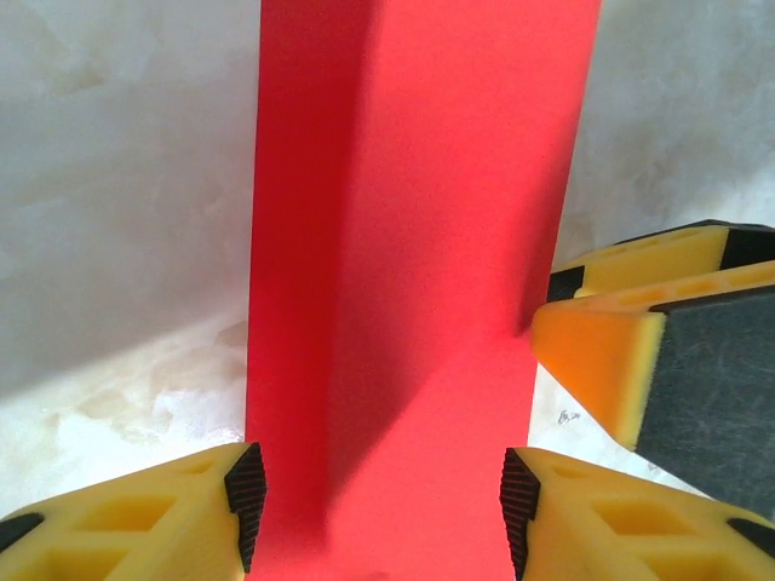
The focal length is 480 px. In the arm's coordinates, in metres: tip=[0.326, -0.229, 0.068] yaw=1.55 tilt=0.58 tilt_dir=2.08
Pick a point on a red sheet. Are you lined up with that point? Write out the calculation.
Red sheet: at (418, 121)
Where the gripper would land: (332, 419)
Gap right in the picture ≈ 0.022 m
Gap up in the picture ≈ 0.070 m
Picture right, in the arm's axes = (cos(yaw), sin(yaw)) = (cos(1.55), sin(1.55)) = (0.021, 1.000)
Picture up, in the arm's axes = (-sin(yaw), cos(yaw)) = (-1.000, 0.021)
Move = gap right × picture right + gap up × picture up = 0.022 × (0.021, 1.000) + 0.070 × (-1.000, 0.021) = (-0.070, 0.023) m
Goal = tip + move = (0.326, -0.229) + (-0.070, 0.023) = (0.256, -0.206) m
Length of the move = √((-0.070)² + 0.023²) = 0.074 m
Lined up (within 0.02 m)? 0.074 ≥ 0.02, so no
